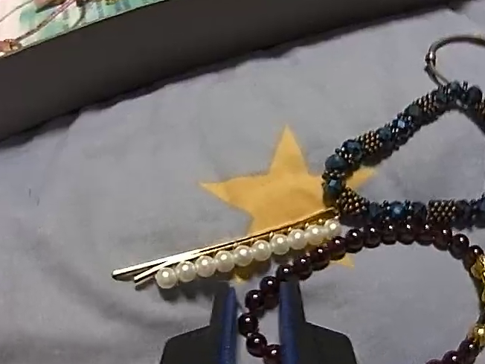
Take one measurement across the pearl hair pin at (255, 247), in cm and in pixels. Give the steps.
Real span ≈ 6.0 cm
Edges: (135, 283), (339, 223)
Span in pixels = √((339 - 135)² + (283 - 223)²) = 213 px
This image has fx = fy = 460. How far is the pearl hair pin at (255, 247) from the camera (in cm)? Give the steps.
Distance = focal length × real span / span in pixels = 460 × 6.0 / 213 = 13.0 cm
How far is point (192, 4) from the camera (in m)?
0.158
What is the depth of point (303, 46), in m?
0.181
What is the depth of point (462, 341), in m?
0.110
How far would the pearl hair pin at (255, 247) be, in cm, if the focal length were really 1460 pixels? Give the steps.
Distance = focal length × real span / span in pixels = 1460 × 6.0 / 213 = 41.1 cm
